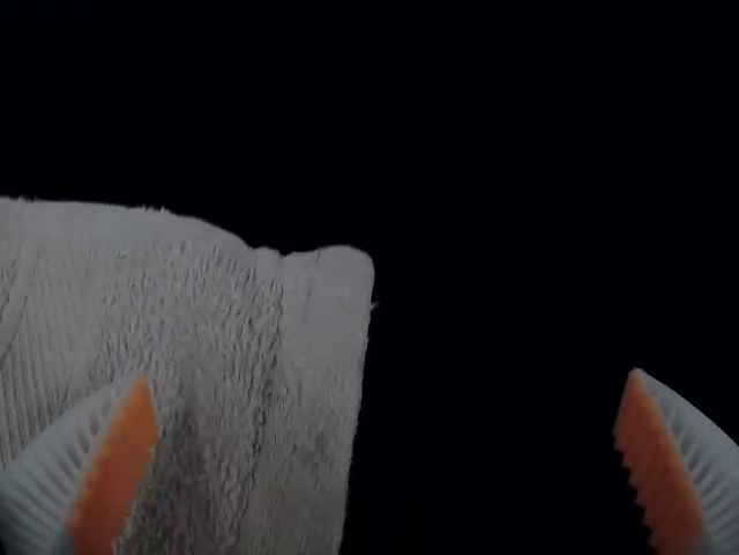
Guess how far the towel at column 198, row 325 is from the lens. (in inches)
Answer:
Approximately 5.9 in
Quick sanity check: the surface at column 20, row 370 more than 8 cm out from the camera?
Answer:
Yes
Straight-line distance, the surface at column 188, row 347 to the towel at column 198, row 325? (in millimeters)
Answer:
Approximately 6 mm
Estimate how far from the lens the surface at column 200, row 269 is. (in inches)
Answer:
Approximately 6.1 in
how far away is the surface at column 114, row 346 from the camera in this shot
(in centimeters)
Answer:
Approximately 14.3 cm
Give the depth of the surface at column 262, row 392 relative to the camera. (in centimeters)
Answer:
Approximately 15.0 cm
